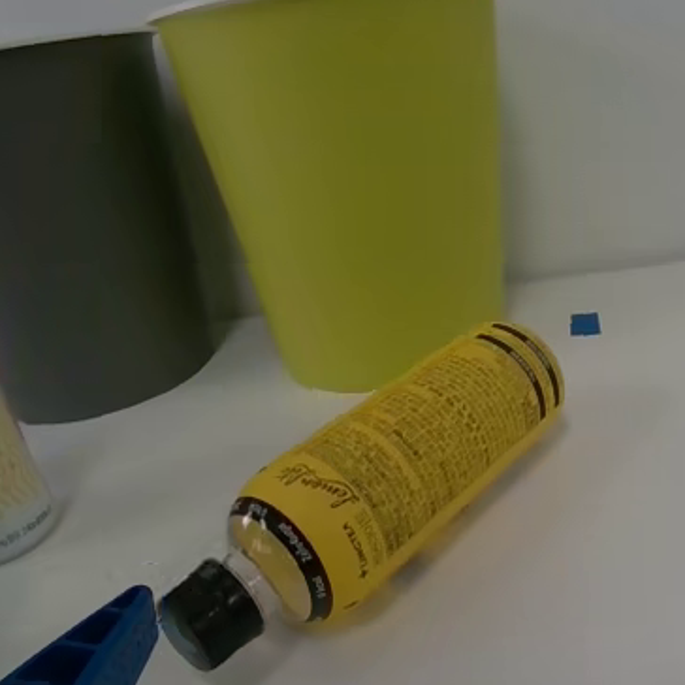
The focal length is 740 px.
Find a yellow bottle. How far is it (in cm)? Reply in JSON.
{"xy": [320, 527], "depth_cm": 25.5}
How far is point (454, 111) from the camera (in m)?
0.400
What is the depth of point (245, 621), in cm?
24.4
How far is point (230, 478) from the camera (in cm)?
39.9
